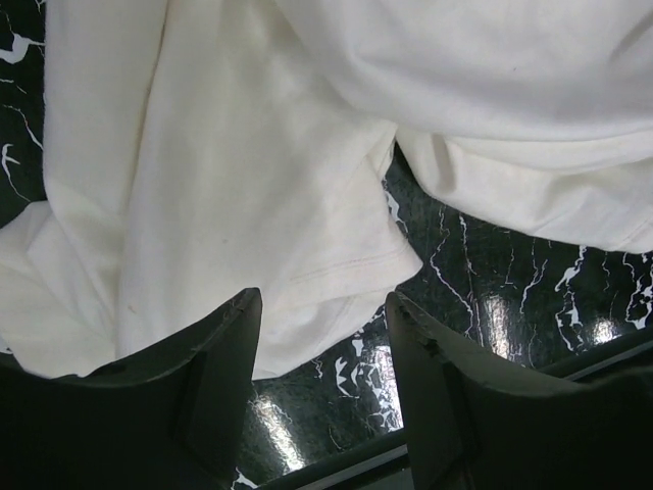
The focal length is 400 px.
Need the camera-distance difference: the spot at pixel <622, 48> minus the spot at pixel <225, 467>.
A) 3.6 in B) 5.3 in C) 7.9 in
A) 3.6 in
